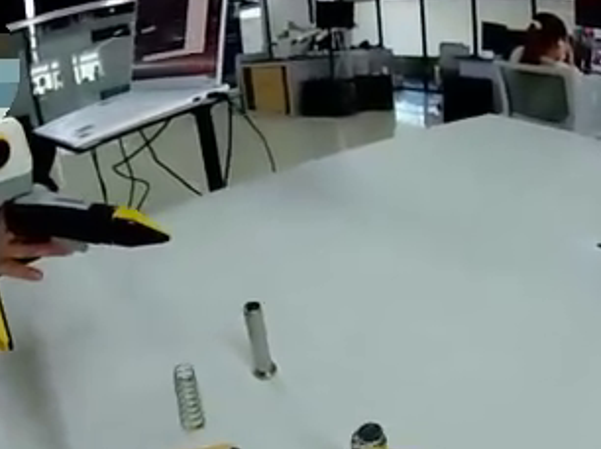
1. which is deeper pixel <460, 318> or pixel <391, 28>
Pixel <391, 28>.
2. Order pixel <195, 416> and pixel <580, 99> by distance to the camera: which is closest?
Pixel <195, 416>.
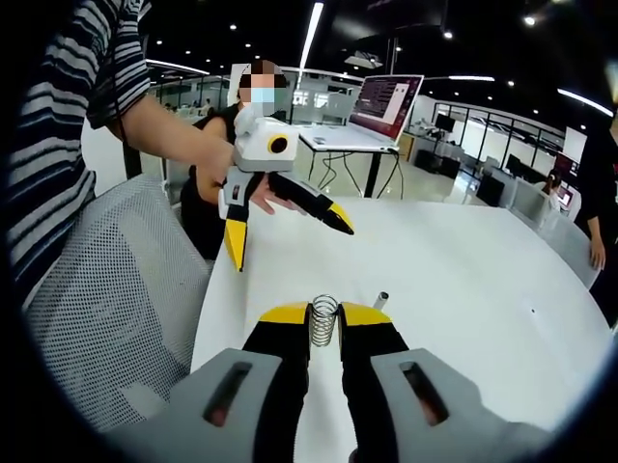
3. which is deeper pixel <160, 306> or pixel <257, 313>
Pixel <257, 313>.
4. Order pixel <320, 74> and pixel <441, 299> by distance to the camera: which is closest?
Pixel <441, 299>.
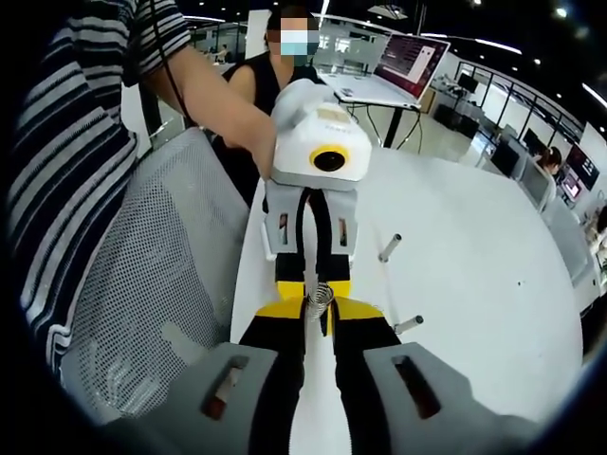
5. which is deeper pixel <390, 177> or pixel <319, 170>
Pixel <390, 177>.
6. Order pixel <307, 174> and pixel <383, 312> by distance to the camera: which is closest?
Pixel <307, 174>.
